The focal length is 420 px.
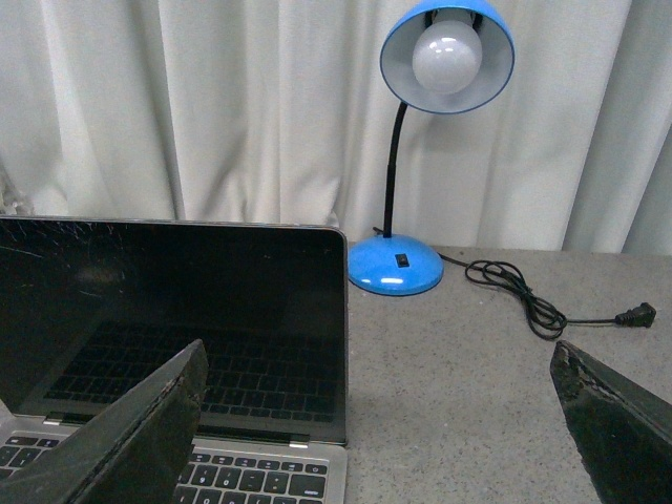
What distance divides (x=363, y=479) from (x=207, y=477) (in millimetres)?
125

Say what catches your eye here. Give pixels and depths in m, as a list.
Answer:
- white curtain [209, 106]: 0.582 m
- blue lamp [396, 267]: 0.554 m

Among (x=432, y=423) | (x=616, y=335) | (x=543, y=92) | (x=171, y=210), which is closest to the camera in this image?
(x=432, y=423)

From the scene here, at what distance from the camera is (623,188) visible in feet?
1.941

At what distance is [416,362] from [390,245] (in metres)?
0.201

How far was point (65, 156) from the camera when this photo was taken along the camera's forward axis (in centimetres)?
63.7

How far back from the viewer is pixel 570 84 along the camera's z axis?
52.5cm

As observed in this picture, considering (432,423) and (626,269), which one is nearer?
(432,423)

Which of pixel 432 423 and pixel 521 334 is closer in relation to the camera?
pixel 432 423

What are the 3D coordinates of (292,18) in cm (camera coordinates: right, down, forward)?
(-5.3, -28.5, 49.5)

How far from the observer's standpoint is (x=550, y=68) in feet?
1.728

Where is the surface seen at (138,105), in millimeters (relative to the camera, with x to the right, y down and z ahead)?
(-279, -213, 583)

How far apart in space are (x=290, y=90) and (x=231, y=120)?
0.123 metres

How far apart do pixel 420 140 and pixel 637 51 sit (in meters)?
0.286

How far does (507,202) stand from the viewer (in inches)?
24.86

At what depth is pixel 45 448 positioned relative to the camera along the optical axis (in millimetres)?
363

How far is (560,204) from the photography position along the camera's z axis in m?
0.606

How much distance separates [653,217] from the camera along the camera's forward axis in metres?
0.620
